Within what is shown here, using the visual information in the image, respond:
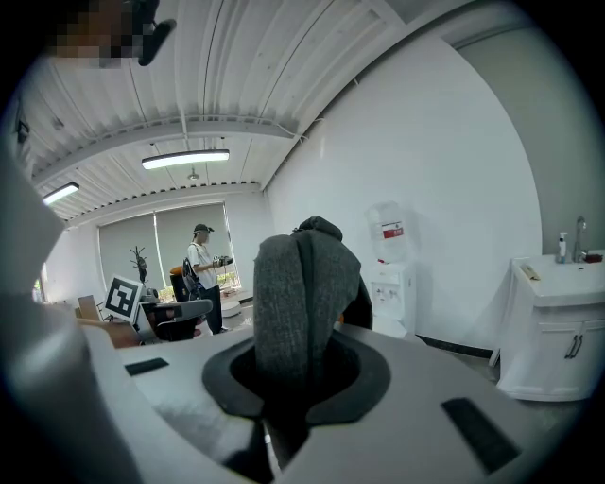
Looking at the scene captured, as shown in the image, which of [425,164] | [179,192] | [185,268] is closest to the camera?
[425,164]

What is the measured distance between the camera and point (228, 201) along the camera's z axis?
3023mm

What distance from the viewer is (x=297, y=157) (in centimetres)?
210.6

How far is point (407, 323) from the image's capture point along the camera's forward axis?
2.893 feet

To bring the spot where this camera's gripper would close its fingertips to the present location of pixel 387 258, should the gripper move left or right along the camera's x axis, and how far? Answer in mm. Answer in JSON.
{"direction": "right", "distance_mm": 635}

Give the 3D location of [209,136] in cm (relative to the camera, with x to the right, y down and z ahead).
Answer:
(-112.9, -135.1, 128.3)

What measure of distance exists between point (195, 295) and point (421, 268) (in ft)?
7.808

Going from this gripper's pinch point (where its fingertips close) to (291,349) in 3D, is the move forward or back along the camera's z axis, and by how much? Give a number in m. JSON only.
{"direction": "back", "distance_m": 0.039}

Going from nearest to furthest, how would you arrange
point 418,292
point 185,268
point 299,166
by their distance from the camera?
point 418,292, point 185,268, point 299,166

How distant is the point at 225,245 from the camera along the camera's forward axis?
9.996 feet

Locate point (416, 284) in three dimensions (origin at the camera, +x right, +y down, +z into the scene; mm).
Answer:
(950, 300, 994)

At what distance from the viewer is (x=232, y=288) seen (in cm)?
252.0

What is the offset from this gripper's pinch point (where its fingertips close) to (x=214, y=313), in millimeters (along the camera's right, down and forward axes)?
(-1163, 807, 1510)

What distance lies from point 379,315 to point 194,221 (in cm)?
367.2

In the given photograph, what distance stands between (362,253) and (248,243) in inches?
101.97

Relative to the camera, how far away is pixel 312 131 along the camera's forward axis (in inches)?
66.17

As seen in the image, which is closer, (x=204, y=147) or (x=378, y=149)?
(x=378, y=149)

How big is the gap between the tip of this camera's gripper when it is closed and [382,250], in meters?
1.061

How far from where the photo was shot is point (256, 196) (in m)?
3.341

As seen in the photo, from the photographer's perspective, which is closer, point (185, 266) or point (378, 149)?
point (378, 149)

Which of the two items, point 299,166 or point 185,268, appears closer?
point 185,268

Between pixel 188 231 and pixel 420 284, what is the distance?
393.4cm

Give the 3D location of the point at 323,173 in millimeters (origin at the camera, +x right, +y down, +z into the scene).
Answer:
(268, -957, 1694)

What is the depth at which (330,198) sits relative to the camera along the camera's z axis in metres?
1.694

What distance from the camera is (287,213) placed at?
2709 mm

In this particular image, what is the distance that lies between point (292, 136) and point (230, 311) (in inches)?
121.95

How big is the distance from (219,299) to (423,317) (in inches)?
91.95
